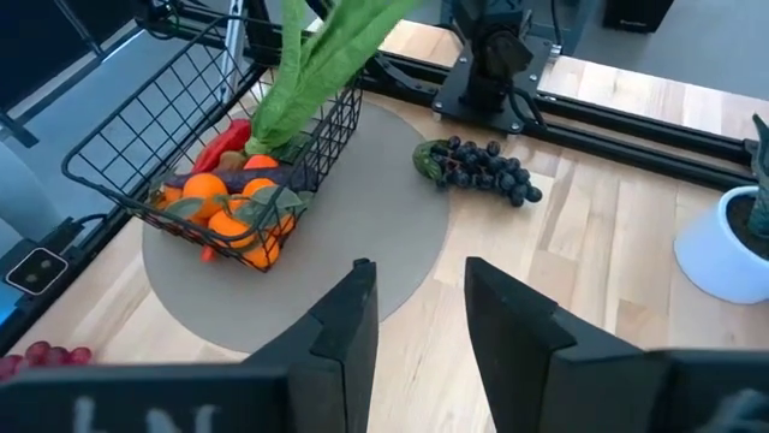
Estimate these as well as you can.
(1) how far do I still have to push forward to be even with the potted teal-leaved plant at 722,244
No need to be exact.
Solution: around 24 centimeters
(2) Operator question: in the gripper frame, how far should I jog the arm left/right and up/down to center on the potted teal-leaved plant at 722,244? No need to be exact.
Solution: 31 centimeters to the right; 10 centimeters down
